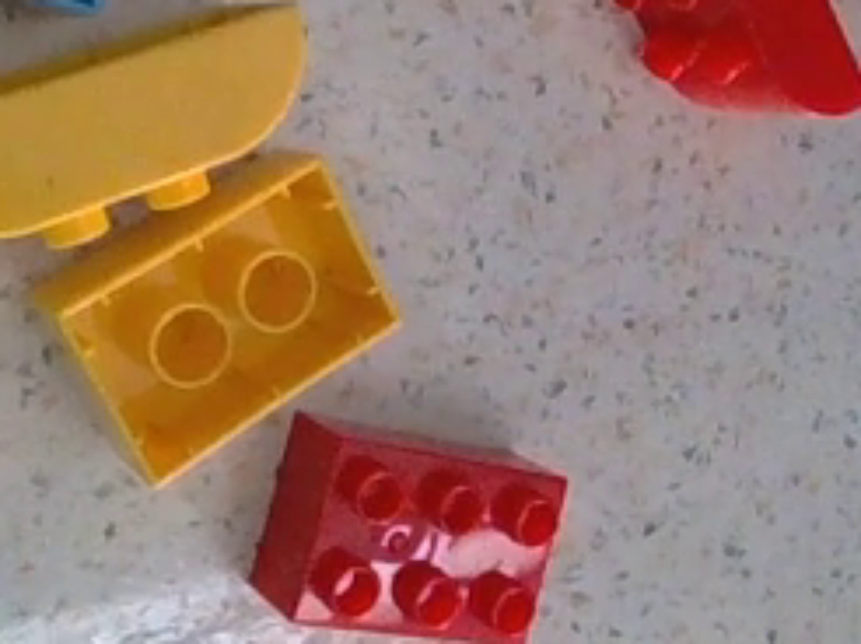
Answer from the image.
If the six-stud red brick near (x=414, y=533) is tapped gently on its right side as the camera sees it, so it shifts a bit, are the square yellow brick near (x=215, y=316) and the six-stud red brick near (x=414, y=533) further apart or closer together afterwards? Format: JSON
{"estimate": "closer together"}
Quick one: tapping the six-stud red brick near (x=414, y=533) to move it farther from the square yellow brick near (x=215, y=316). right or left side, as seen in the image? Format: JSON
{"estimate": "left"}
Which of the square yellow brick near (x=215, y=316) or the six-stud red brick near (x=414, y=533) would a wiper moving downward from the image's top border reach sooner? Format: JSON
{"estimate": "the square yellow brick"}
